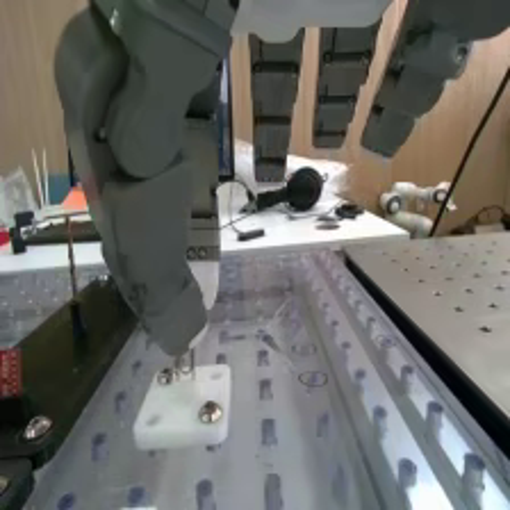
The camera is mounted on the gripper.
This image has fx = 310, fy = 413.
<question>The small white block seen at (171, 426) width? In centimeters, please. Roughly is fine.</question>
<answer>4 centimeters</answer>
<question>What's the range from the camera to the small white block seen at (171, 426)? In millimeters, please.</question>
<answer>131 millimeters</answer>
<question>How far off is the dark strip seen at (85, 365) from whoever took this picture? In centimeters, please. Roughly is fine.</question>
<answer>17 centimeters</answer>
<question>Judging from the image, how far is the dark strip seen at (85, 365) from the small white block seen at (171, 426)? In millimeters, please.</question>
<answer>73 millimeters</answer>
